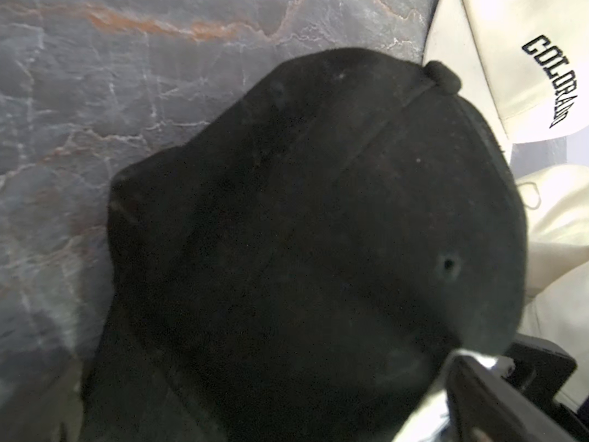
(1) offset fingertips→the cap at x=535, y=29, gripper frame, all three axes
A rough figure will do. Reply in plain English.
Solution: You'd move 189 mm right, 53 mm up and 201 mm forward.
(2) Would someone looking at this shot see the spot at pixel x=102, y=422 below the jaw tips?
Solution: Yes.
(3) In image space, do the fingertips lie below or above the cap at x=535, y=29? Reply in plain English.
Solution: The fingertips appear below the cap at x=535, y=29 in the picture.
